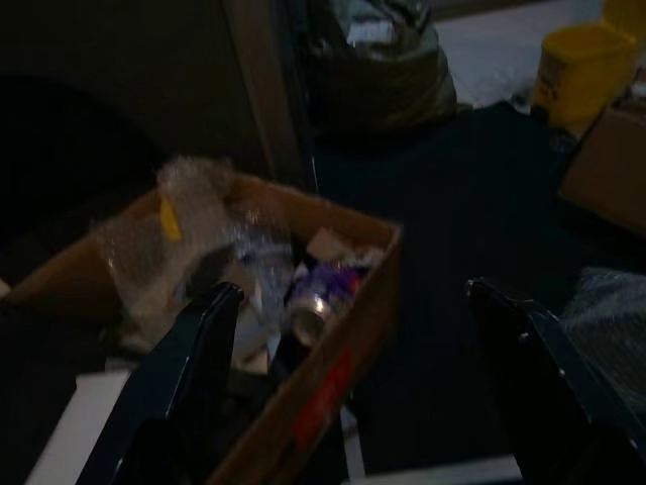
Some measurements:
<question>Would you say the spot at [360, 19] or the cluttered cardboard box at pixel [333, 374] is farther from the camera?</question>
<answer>the spot at [360, 19]</answer>
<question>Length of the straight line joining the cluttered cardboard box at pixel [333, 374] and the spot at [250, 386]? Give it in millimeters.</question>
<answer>about 82 millimeters</answer>
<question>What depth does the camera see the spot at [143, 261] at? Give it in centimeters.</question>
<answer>about 48.9 centimeters</answer>
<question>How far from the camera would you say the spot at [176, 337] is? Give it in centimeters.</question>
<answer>about 8.2 centimeters</answer>
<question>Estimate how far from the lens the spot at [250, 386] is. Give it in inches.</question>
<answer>about 14.3 inches</answer>
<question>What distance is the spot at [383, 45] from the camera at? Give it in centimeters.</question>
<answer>about 123.1 centimeters</answer>
